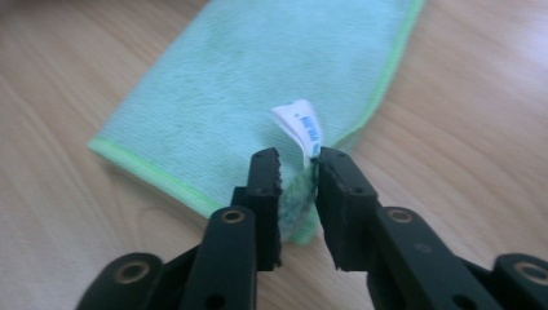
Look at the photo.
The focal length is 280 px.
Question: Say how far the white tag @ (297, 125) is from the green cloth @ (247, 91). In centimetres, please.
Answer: About 5.9 centimetres

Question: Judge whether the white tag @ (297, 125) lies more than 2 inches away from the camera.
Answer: Yep

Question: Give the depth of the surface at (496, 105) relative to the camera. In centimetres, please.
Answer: About 15.4 centimetres

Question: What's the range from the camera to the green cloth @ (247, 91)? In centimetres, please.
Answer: About 15.9 centimetres

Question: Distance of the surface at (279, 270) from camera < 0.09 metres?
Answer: Nope

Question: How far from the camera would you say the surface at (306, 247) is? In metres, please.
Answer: About 0.124 metres

